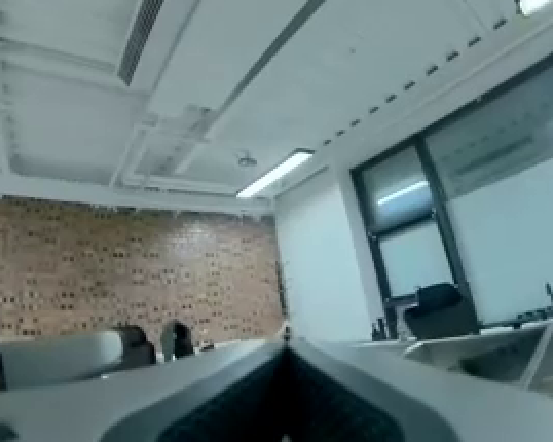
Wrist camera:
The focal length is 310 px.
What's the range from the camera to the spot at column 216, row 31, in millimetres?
1576 millimetres

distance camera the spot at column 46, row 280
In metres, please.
2.998 metres

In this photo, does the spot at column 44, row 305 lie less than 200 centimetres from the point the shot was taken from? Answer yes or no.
no

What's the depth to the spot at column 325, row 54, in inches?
87.6 inches

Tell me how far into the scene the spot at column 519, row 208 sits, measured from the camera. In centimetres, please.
233.8 centimetres

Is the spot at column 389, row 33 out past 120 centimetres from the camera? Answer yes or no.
yes

